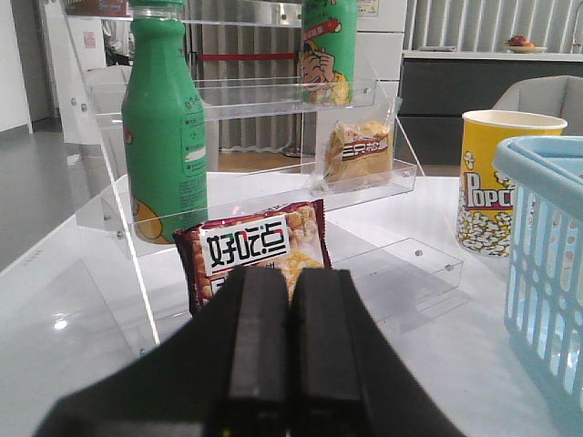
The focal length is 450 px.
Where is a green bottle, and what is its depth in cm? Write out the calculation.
Location: (164, 127)
Endpoints: (122, 124), (204, 116)
Apparent size = sqrt((204 - 122)^2 + (124 - 116)^2) = 82 px
True size ≈ 6.5 cm
Depth = focal length * true size / apparent size = 450 * 6.5 / 82 = 35.7 cm
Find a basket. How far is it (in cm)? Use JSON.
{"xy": [547, 228], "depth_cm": 33.6}
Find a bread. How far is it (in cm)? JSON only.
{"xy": [359, 150], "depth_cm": 48.1}
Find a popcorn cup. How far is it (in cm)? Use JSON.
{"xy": [496, 182], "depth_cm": 55.6}
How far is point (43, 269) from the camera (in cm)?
54.4
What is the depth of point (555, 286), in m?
0.335
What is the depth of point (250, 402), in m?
0.069
